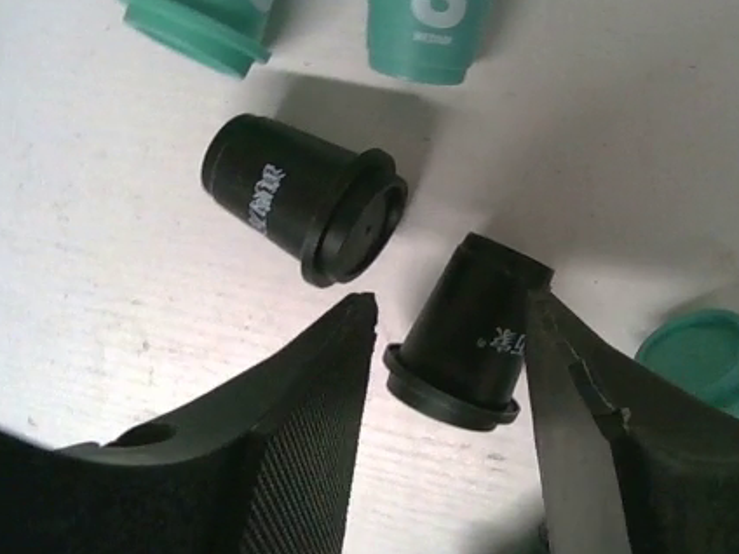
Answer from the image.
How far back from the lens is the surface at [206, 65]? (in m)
~0.169 meters
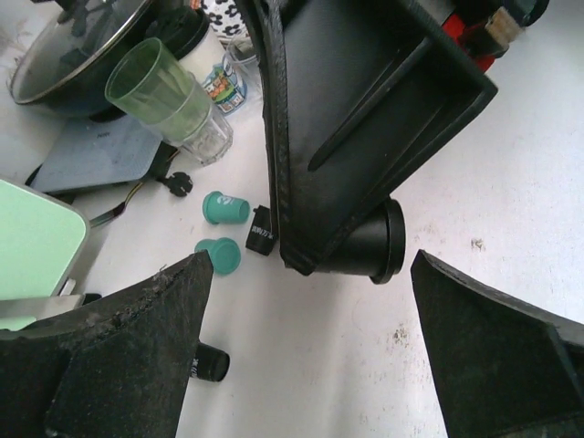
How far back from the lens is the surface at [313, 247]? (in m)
~0.116 meters
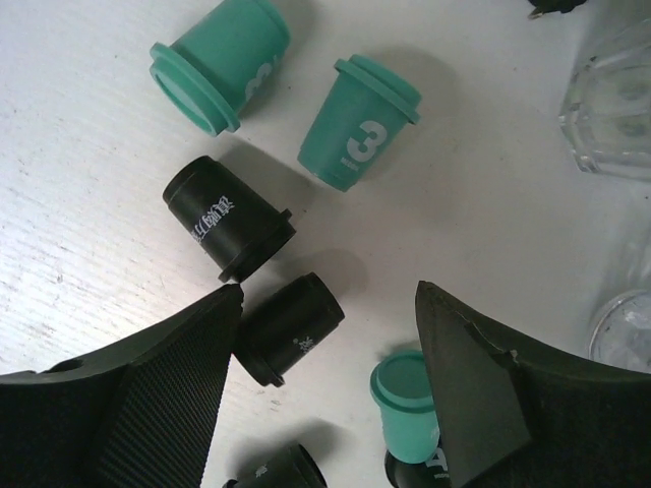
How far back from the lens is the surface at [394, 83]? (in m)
~0.133 meters
